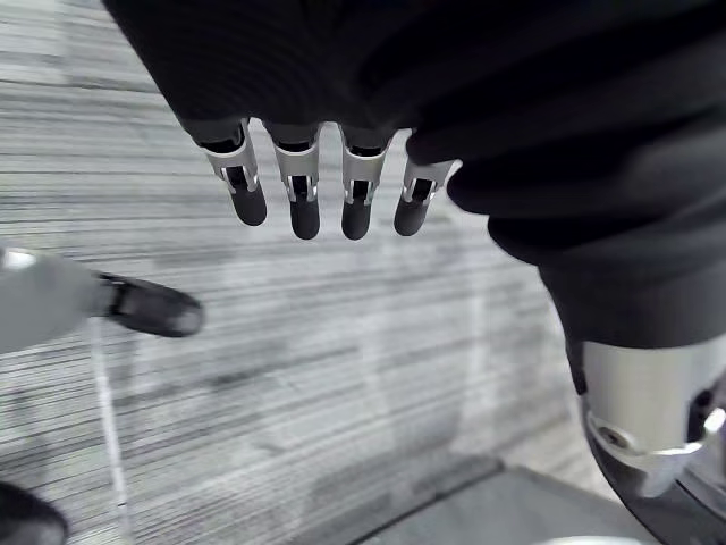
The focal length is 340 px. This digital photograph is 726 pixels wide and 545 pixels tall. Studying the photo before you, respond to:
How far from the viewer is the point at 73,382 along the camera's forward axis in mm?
433

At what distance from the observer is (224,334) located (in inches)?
20.38

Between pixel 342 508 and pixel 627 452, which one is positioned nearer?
pixel 627 452

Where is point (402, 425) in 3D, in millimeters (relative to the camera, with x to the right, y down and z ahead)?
(57, 266, 641)

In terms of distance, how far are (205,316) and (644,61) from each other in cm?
54.9

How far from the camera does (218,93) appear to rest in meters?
0.071

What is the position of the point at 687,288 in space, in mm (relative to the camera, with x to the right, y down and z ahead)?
(65, 1, 69)

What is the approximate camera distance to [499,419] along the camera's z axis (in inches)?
29.73

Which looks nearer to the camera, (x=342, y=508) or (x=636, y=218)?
(x=636, y=218)

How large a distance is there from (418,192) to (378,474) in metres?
0.599

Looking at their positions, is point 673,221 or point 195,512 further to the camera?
point 195,512

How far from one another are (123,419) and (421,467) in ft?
1.638

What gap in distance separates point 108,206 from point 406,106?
54.6cm

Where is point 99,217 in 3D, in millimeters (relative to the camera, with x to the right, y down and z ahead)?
(-366, -88, 461)

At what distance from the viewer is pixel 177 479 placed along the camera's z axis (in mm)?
475

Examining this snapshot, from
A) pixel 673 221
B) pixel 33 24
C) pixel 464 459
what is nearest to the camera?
pixel 673 221

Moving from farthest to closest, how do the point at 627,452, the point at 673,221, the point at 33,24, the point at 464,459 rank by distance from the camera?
1. the point at 464,459
2. the point at 33,24
3. the point at 627,452
4. the point at 673,221

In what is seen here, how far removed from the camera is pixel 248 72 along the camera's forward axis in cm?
6.5

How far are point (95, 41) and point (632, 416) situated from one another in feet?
2.257

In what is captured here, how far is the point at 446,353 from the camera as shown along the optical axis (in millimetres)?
698

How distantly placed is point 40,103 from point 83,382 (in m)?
0.362

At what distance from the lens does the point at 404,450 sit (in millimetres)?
640

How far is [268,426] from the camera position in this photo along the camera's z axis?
1.755 feet
